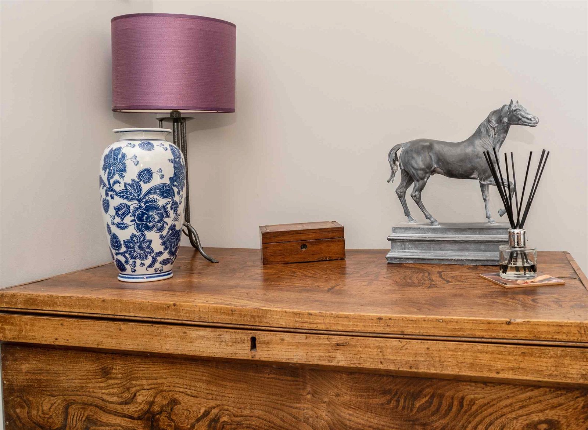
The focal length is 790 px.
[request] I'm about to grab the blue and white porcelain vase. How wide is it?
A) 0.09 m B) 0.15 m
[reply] B
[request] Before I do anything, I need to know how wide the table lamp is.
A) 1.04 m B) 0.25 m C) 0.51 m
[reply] B
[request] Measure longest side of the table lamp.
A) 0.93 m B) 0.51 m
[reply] B
